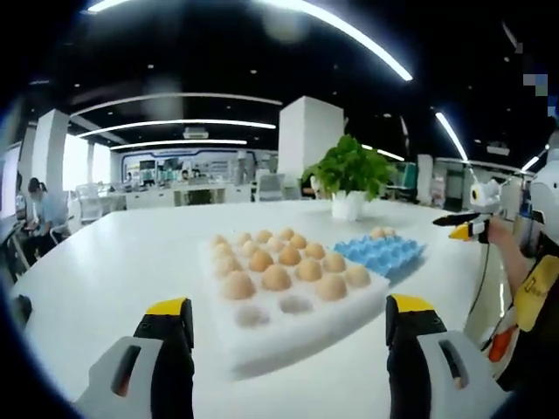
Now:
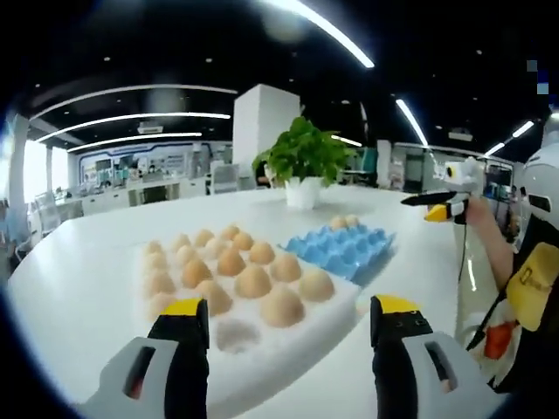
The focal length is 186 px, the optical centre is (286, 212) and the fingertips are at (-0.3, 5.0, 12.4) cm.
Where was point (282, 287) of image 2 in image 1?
[332, 275]
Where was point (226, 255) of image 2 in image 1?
[285, 250]
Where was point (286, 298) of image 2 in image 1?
[336, 281]
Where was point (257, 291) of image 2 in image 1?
[312, 277]
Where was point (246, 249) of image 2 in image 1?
[302, 247]
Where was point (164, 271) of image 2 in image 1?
[235, 258]
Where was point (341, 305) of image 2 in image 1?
[374, 293]
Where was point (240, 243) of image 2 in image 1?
[296, 242]
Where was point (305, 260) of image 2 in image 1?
[349, 259]
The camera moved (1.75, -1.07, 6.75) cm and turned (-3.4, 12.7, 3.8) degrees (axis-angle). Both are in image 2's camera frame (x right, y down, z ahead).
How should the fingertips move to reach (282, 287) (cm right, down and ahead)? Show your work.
Match in image 1: (332, 275)
Lens distortion: small
With the camera's turn undone = (332, 275) rotated by (3.4, -12.7, -3.8) degrees = (293, 259)
Parallax in y = 259 − 287 = -28 px
Pixels from centre = 259 − 212 = 47 px
Depth = (focal length × move down − pixels from centre × move ahead) / parallax = (186 × (-1.07) − 47 × 6.75) / (-28) = (-199.02 − 317.25) / (-28) = -516.27 / (-28) = 18.4 cm
Right of the camera ≈ -0.3 cm
Down from the camera ≈ 7.9 cm
Offset = (right, down, depth) − fingertips = (-0.3, 7.9, 18.4) − (-0.3, 5.0, 12.4) = (0.0, 2.9, 6.0) cm
Between the fingers? no
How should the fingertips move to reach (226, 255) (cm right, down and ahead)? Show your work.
Match in image 1: (285, 250)
Lens distortion: too large to triangulate
Depth ≈ 23.3 cm
Right of the camera ≈ -7.9 cm
Down from the camera ≈ 5.7 cm
Offset = (right, down, depth) − fingertips = (-7.9, 5.7, 23.3) − (-0.3, 5.0, 12.4) = (-7.6, 0.7, 10.9) cm
Between the fingers? no
